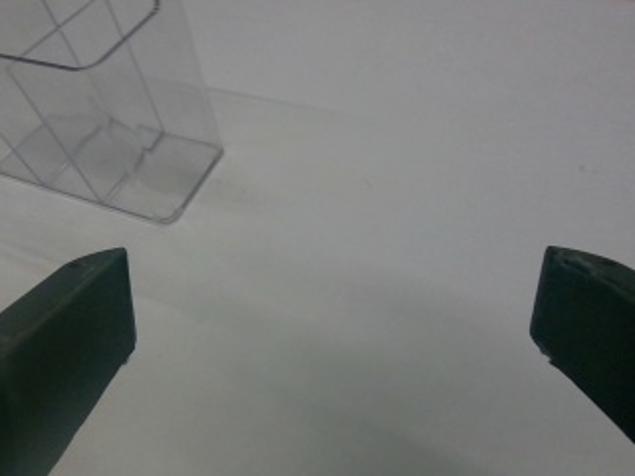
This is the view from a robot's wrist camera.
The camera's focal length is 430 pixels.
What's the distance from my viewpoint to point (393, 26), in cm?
31.0 centimeters
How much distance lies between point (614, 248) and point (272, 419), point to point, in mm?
159 millimeters
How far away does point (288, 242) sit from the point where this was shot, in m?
0.200 meters
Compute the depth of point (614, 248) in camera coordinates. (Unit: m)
0.191 meters
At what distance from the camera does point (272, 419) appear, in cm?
15.4 centimeters
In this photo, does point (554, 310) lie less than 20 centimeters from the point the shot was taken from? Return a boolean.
true
